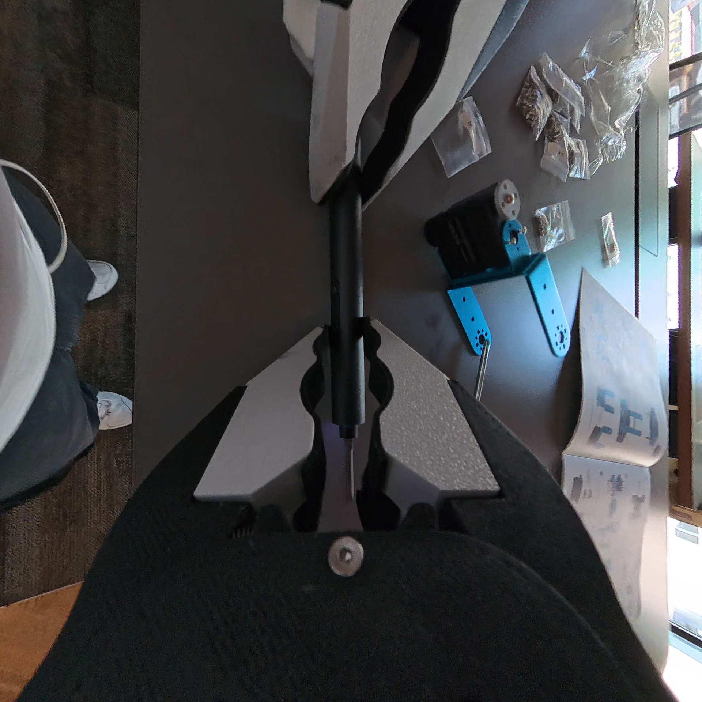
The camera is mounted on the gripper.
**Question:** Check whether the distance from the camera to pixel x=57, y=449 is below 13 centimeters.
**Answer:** No.

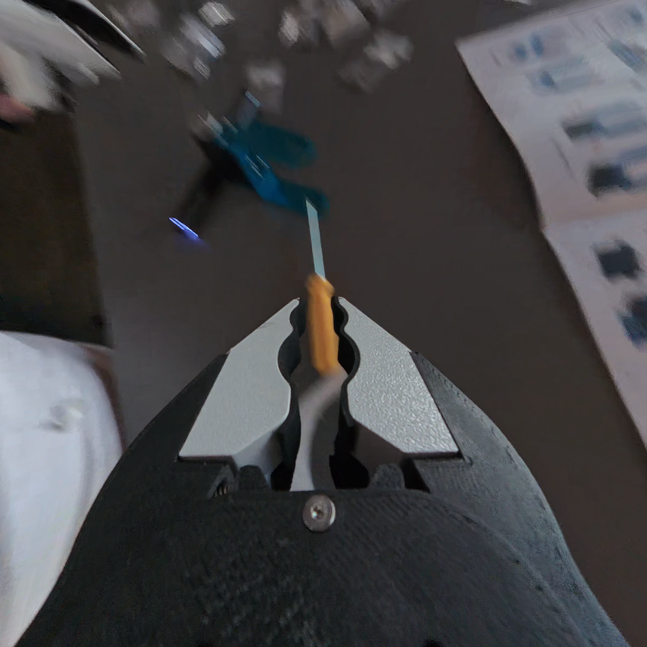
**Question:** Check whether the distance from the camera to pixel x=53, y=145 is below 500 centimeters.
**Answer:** Yes.

